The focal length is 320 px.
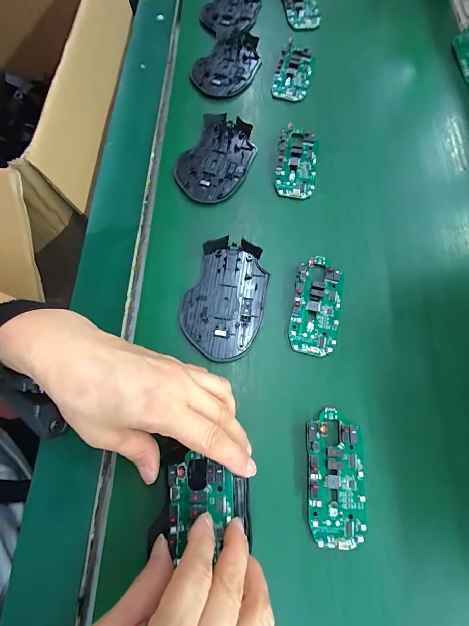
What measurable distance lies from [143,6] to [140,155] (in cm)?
23.6

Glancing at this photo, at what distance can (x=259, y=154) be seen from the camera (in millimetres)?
363

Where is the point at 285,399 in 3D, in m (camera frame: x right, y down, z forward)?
(0.045, 0.075, 0.277)

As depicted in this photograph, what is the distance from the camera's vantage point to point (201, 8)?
0.428 m

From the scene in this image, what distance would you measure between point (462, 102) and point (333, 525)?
1.673 feet

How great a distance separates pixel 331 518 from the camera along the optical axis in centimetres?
24.4

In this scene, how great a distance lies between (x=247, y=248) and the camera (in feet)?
1.043

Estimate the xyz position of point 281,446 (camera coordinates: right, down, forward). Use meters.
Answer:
(0.040, 0.112, 0.268)

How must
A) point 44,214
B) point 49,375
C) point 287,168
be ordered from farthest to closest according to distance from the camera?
point 287,168
point 44,214
point 49,375

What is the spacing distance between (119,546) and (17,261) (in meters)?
0.260

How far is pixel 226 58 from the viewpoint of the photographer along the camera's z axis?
403 mm

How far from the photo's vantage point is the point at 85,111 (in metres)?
0.348

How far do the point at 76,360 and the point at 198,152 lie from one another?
0.901 feet

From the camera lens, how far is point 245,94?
390mm

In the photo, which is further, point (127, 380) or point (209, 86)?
point (209, 86)

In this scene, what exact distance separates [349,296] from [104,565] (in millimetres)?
298

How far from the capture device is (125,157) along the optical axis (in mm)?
343

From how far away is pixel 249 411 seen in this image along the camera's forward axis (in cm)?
27.7

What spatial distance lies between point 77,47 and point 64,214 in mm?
163

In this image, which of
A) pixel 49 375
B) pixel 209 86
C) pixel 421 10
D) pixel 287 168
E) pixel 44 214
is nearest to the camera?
pixel 49 375

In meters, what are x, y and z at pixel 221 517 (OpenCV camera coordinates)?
(-0.009, 0.146, 0.228)

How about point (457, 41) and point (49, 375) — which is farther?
point (457, 41)
